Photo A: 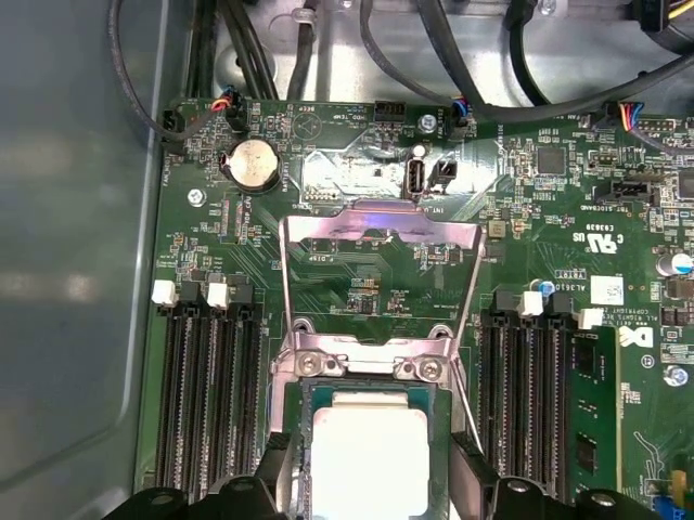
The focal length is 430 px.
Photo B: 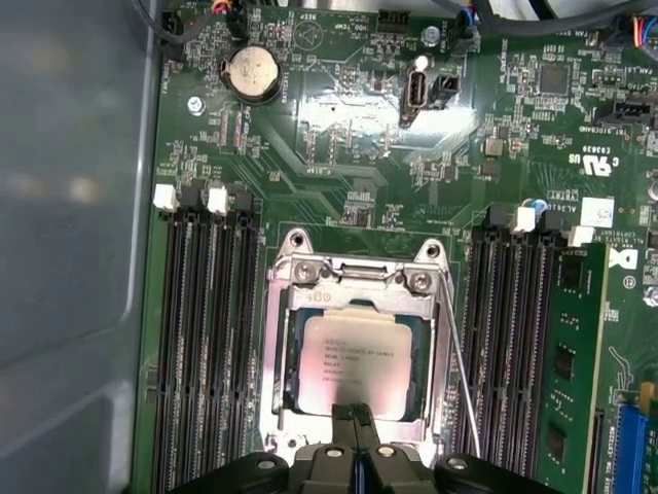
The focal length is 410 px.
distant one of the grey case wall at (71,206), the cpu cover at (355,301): The cpu cover.
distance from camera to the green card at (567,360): 5.8 inches.
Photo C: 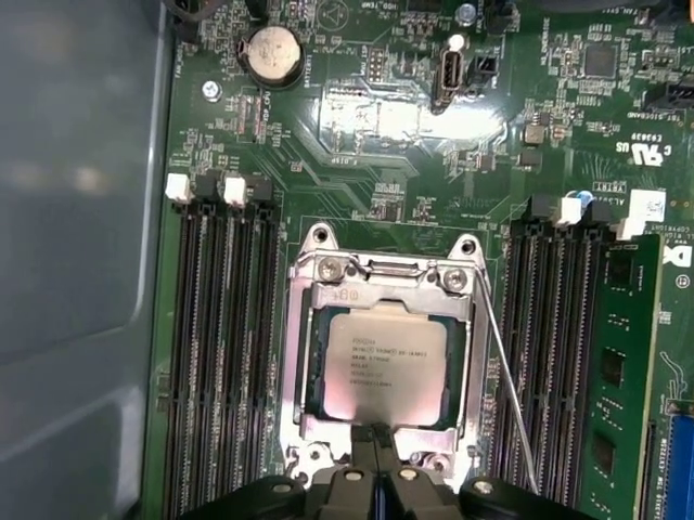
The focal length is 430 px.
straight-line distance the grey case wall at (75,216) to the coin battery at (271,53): 3.5 inches.
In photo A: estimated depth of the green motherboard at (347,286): 6.8 inches.
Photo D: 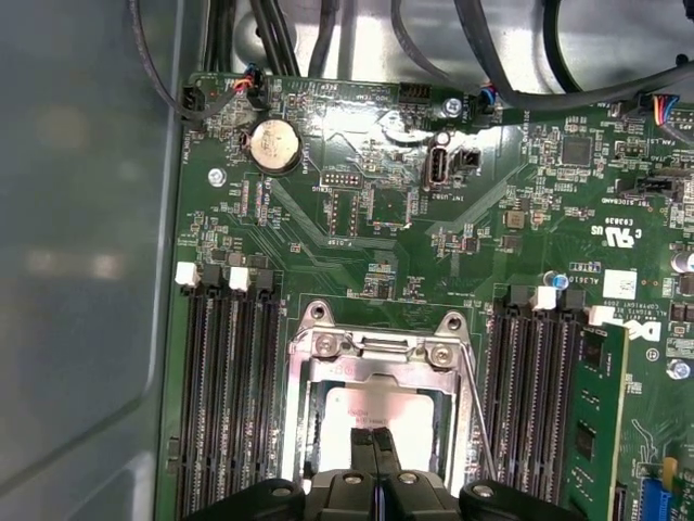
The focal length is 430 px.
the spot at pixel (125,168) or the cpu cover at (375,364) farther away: The cpu cover at (375,364).
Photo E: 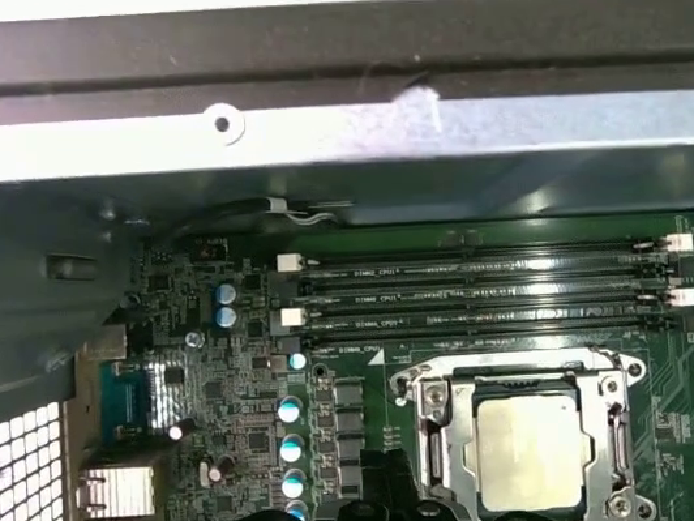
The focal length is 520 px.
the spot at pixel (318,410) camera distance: 8.1 inches.
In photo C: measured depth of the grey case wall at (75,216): 4.8 inches.
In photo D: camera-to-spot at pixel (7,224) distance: 3.8 inches.
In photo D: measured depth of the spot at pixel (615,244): 6.8 inches.
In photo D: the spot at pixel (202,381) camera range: 7.0 inches.
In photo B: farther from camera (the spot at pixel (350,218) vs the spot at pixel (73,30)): The spot at pixel (350,218).
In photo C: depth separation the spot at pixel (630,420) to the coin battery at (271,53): 0.9 inches.
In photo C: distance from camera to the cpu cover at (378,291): 6.2 inches.
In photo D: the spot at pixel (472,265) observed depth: 6.9 inches.
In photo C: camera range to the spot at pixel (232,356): 6.5 inches.
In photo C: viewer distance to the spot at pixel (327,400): 6.2 inches.
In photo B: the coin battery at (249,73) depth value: 6.4 inches.
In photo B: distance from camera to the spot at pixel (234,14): 6.1 inches.
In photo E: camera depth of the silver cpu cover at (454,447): 7.8 inches.
